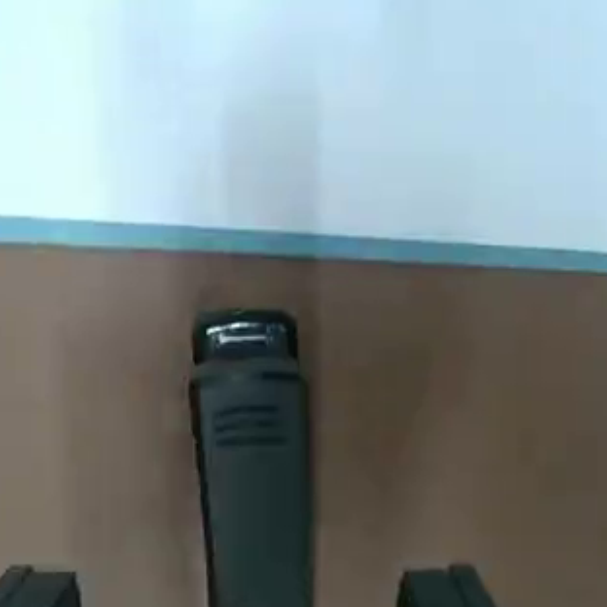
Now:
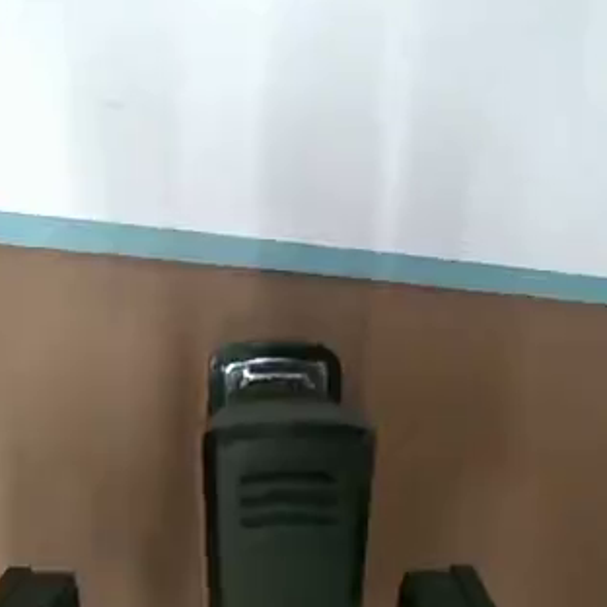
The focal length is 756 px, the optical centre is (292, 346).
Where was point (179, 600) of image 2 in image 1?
[181, 517]
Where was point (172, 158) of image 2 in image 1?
[155, 168]
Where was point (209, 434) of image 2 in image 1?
[193, 381]
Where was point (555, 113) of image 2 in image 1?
[462, 116]
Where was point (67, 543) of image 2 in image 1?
[89, 477]
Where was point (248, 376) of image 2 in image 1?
[223, 338]
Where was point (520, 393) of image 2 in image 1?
[443, 342]
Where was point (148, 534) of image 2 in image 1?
[153, 466]
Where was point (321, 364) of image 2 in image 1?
[281, 327]
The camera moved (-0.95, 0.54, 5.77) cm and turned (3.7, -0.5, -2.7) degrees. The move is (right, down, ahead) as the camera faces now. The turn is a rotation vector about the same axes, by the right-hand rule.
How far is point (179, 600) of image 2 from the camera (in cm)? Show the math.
Same point in image 1: (181, 517)
Lens distortion: small
Corrected for the turn = (181, 517) rotated by (-3.7, 0.5, 2.7) degrees = (177, 563)
Parallax in y = 563 - 600 = -37 px
Pixels from centre = 563 - 346 = 217 px
Depth = (focal length * move down - pixels from centre * move ahead) / parallax = (756 * 0.54 - 217 * 5.77) / (-37) = (408.24 - 1252.09) / (-37) = -843.85 / (-37) = 22.8 cm
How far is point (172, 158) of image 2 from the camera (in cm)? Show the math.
Same point in image 1: (155, 168)
Lens distortion: small
Corrected for the turn = (155, 168) rotated by (-3.7, 0.5, 2.7) degrees = (171, 213)
Parallax in y = 213 - 158 = 55 px
Pixels from centre = 213 - 346 = -133 px
Depth = (focal length * move down - pixels from centre * move ahead) / parallax = (756 * 0.54 - (-133) * 5.77) / 55 = (408.24 - (-767.41)) / 55 = 1175.65 / 55 = 21.4 cm
